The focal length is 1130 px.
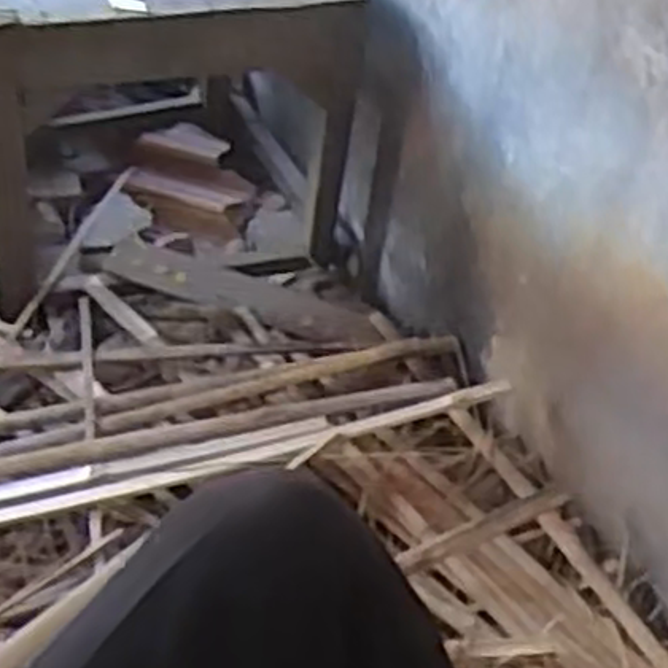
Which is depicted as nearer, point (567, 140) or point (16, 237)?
point (567, 140)

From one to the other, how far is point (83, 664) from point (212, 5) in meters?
0.82

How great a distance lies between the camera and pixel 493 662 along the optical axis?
102.8 centimetres

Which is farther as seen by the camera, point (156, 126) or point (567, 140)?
point (156, 126)

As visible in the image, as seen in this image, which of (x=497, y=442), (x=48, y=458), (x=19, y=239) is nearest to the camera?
(x=48, y=458)

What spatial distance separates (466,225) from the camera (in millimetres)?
1276

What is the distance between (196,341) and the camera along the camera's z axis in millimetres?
1332

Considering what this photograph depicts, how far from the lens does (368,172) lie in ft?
4.76

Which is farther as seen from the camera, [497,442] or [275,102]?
[275,102]

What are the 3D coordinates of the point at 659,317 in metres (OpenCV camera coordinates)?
(0.295, -0.015, 1.013)

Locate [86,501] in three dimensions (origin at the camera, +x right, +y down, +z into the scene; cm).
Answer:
(-24.1, 16.3, 112.2)

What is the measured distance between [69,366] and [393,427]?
363 millimetres

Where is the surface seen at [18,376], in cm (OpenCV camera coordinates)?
(-34.3, 4.5, 125.1)

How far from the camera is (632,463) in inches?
44.05

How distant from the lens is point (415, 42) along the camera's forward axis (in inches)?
50.20

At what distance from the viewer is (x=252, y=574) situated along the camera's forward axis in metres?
0.58

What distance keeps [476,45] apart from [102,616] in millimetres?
790

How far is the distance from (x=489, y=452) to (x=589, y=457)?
0.386 feet

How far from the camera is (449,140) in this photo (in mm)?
1265

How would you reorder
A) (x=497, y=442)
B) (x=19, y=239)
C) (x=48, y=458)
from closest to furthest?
1. (x=48, y=458)
2. (x=497, y=442)
3. (x=19, y=239)

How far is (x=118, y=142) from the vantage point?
5.360 feet

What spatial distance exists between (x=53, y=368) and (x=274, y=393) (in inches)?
9.63

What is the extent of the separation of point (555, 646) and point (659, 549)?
0.14 metres
